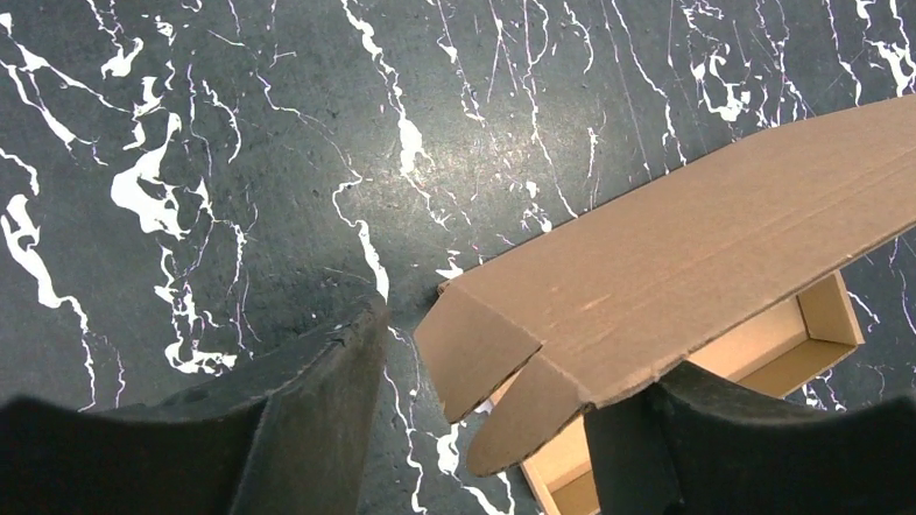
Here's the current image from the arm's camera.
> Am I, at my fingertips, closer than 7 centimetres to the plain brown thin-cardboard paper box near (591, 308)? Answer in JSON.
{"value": true}
